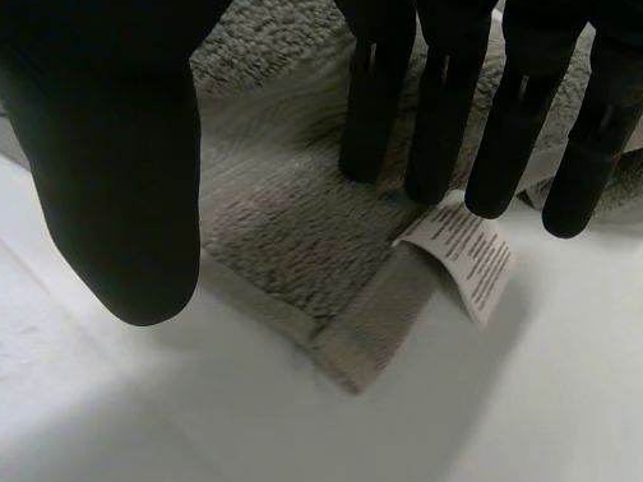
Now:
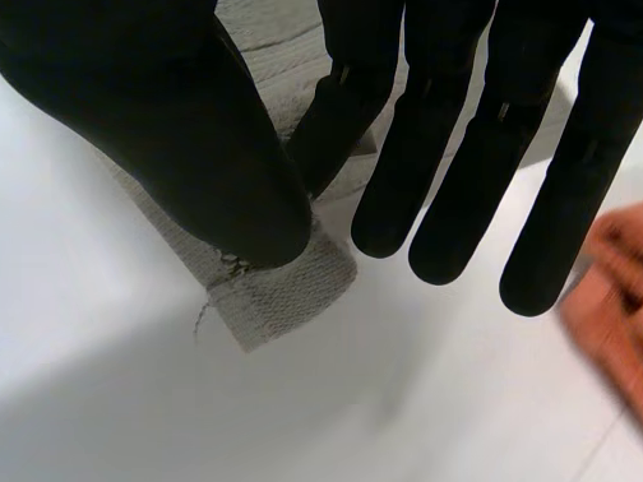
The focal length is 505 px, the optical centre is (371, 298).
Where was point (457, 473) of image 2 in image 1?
out of view
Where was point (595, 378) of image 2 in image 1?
out of view
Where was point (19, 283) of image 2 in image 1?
out of view
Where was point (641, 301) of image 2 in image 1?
out of view
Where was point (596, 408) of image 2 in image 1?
out of view
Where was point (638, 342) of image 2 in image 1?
out of view
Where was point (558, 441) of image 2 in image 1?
out of view
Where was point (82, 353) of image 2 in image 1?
out of view
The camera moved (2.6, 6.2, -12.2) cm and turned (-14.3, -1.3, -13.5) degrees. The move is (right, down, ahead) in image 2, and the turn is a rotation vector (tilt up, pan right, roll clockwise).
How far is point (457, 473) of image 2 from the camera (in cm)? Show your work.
In image 1: out of view, so can't triangulate
Depth by eye: about 22.8 cm
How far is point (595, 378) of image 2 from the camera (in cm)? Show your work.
In image 1: out of view, so can't triangulate
Depth by eye: about 29.1 cm
